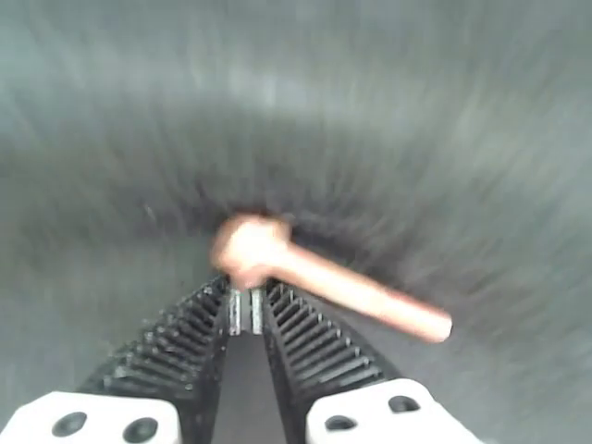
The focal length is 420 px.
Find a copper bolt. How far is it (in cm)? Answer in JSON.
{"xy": [356, 298], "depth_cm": 12.3}
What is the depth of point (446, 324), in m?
0.134
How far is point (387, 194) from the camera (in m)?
0.122
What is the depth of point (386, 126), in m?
0.115
